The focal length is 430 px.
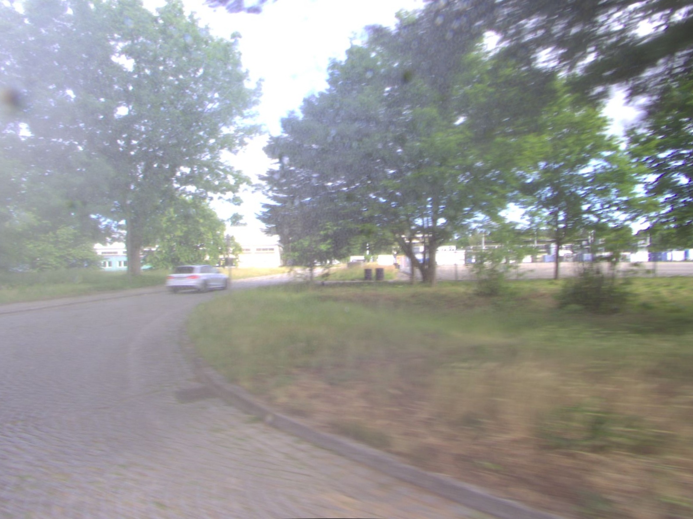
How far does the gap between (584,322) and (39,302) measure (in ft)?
60.5

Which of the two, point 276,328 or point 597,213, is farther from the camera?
point 597,213

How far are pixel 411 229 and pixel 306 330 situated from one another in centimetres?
1071

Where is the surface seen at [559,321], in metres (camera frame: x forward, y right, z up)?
(7.81, 3.83, -1.08)

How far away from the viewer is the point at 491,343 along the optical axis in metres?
6.52

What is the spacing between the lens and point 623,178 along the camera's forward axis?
61.0 ft

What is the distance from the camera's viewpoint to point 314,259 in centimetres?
2031

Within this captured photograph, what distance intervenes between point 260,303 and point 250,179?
21.1 metres

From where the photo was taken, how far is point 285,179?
66.2 ft

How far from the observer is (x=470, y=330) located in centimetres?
783

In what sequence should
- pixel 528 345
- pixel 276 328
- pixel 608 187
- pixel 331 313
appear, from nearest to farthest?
pixel 528 345 < pixel 276 328 < pixel 331 313 < pixel 608 187

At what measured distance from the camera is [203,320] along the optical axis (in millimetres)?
9451

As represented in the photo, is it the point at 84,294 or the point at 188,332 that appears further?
the point at 84,294

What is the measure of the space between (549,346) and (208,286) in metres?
19.0

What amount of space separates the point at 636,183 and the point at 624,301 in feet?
48.4

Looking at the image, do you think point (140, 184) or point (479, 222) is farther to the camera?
point (140, 184)

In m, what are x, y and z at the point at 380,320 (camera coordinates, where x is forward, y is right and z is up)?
(8.67, 0.67, -1.19)

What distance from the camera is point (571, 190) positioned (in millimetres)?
20109

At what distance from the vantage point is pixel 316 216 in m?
18.3

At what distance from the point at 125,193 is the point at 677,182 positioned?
3013 centimetres

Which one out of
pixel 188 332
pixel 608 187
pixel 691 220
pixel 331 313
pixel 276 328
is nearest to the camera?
pixel 276 328

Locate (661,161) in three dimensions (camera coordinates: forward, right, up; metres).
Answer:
(22.19, 15.86, 4.78)

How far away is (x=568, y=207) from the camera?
66.9 ft
